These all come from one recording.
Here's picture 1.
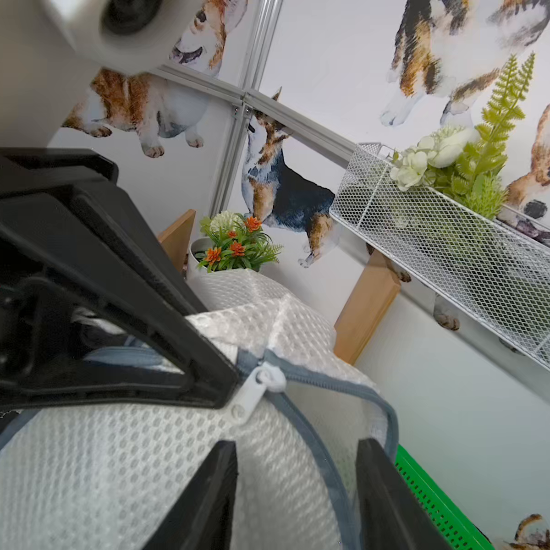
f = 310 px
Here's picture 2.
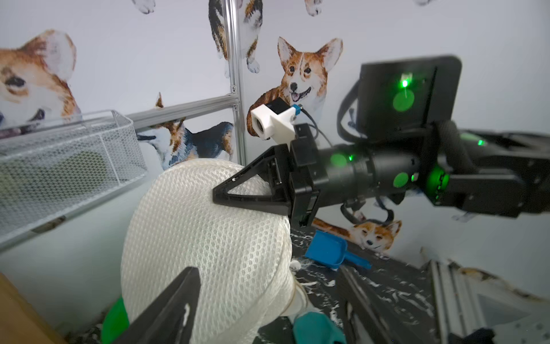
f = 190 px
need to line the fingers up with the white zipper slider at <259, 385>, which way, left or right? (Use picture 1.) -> Left.
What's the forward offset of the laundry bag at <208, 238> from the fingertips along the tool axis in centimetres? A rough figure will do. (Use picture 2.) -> 7 centimeters.
